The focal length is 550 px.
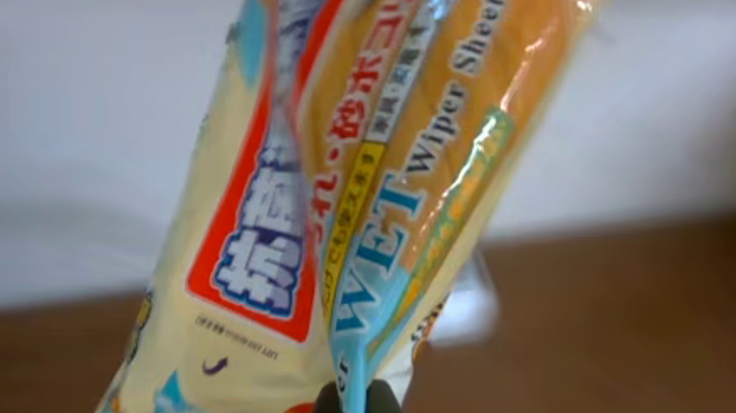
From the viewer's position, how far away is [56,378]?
1.757 ft

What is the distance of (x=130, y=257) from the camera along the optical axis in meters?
0.604

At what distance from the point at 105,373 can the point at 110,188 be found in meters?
0.190

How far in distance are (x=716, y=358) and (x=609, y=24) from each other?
47.7 centimetres

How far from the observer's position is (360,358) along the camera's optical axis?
0.083 metres

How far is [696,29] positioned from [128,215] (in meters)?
0.705

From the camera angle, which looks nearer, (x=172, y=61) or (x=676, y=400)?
(x=172, y=61)

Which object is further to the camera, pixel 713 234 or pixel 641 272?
pixel 713 234

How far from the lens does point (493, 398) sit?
0.620 metres

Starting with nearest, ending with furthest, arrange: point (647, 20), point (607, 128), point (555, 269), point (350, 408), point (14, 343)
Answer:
point (350, 408) < point (14, 343) < point (647, 20) < point (607, 128) < point (555, 269)

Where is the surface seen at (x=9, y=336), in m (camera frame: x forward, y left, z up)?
(0.559, 0.375, -0.136)

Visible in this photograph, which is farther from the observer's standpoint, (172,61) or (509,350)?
(509,350)

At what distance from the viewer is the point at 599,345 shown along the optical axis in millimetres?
715

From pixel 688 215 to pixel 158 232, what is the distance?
90.2 centimetres

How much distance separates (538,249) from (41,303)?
0.668 m

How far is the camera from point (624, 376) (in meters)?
0.682

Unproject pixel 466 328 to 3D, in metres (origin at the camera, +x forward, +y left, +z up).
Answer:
(0.655, -0.118, -0.147)

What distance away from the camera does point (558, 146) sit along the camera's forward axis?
29.09 inches

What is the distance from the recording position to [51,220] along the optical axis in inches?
20.98

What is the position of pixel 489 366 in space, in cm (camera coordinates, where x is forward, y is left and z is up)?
(65.4, -14.7, -19.3)

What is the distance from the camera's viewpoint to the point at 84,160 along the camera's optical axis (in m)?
0.502

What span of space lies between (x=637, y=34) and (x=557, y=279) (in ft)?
1.131

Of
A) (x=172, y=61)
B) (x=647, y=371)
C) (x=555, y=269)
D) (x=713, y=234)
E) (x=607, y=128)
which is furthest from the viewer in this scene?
(x=713, y=234)
